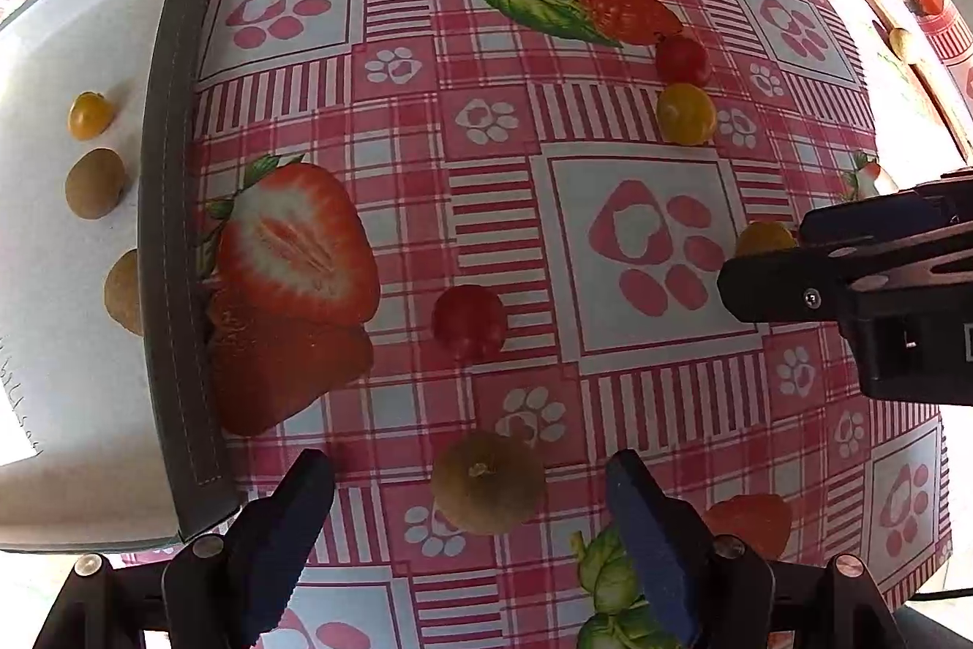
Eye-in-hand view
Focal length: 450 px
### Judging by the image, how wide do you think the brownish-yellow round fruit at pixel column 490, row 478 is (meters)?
0.027

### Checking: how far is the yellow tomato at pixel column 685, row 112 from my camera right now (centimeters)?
12.1

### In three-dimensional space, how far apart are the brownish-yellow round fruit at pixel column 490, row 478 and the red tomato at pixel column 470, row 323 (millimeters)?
38

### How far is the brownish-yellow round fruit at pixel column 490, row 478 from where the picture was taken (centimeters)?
9.9

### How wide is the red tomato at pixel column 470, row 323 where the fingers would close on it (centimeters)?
1.9

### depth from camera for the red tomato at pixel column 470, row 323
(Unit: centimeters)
11.3

